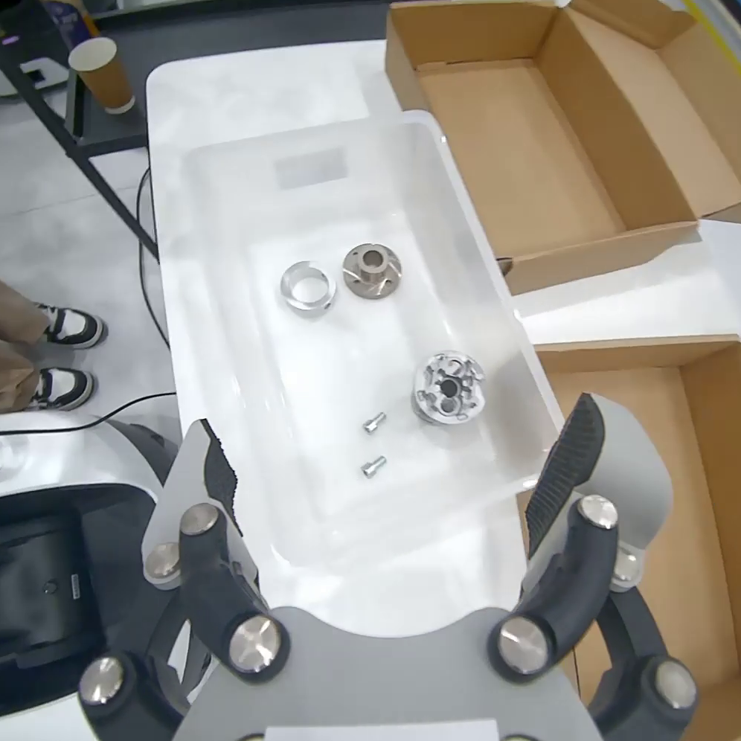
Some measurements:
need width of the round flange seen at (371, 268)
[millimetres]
Approximately 55 millimetres
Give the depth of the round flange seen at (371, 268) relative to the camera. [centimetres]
Approximately 34.0 centimetres
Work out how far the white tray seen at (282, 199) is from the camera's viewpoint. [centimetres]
Approximately 31.5 centimetres
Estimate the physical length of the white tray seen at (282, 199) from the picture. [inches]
Approximately 13.5 inches
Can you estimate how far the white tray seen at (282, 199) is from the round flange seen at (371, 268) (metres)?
Approximately 0.100 metres
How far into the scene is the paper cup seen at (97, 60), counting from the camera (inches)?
Approximately 20.0 inches
